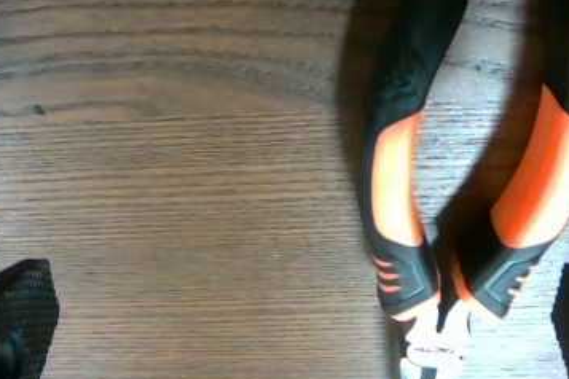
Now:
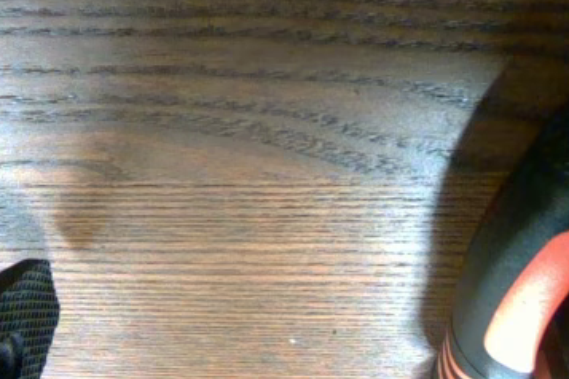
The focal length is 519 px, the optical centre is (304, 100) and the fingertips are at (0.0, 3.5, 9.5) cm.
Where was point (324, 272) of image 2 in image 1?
[298, 189]
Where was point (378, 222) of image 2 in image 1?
[335, 143]
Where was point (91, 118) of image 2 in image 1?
[139, 67]
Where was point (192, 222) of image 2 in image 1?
[204, 148]
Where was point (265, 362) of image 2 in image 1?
[255, 278]
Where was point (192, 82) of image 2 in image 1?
[209, 38]
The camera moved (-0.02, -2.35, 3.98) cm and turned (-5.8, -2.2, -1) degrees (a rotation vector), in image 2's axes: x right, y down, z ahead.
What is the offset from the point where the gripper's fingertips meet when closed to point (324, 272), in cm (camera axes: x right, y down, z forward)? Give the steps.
Match in image 1: (298, 189)
Lens distortion: small
Corrected for the turn = (298, 189) rotated by (5.8, 2.2, 1) degrees = (317, 136)
Shift in y = 136 - 272 = -136 px
Pixels from centre = 136 - 100 = 36 px
Depth = (focal length * move down - pixels from centre * move ahead) / shift = (519 * (-2.35) - 36 * 3.98) / (-136) = (-1219.65 - 143.28) / (-136) = -1362.93 / (-136) = 10.0 cm
Right of the camera = (x - centre x) * depth / focal length = (324 - 304) * 10.0 / 519 = 0.4 cm
Down from the camera = (y - centre y) * depth / focal length = (272 - 100) * 10.0 / 519 = 3.3 cm
From the fingertips = (right, down, depth) - fingertips = (0.4, 3.3, 10.0) - (0.0, 3.5, 9.5) = (0.4, -0.2, 0.5) cm
Would closing now pinch that exact spot? maybe
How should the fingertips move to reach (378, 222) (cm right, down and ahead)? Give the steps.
Match in image 1: (335, 143)
Lens distortion: small
Corrected for the turn = (335, 143) rotated by (5.8, 2.2, 1) degrees = (355, 91)
Shift in y = 91 - 222 = -131 px
Pixels from centre = 91 - 100 = -9 px
Depth = (focal length * move down - pixels from centre * move ahead) / shift = (519 * (-2.35) - (-9) * 3.98) / (-131) = (-1219.65 - (-35.82)) / (-131) = -1183.83 / (-131) = 9.0 cm
Right of the camera = (x - centre x) * depth / focal length = (378 - 304) * 9.0 / 519 = 1.3 cm
Down from the camera = (y - centre y) * depth / focal length = (222 - 100) * 9.0 / 519 = 2.1 cm
From the fingertips = (right, down, depth) - fingertips = (1.3, 2.1, 9.0) - (0.0, 3.5, 9.5) = (1.3, -1.4, -0.5) cm
Would closing now pinch that exact spot? maybe
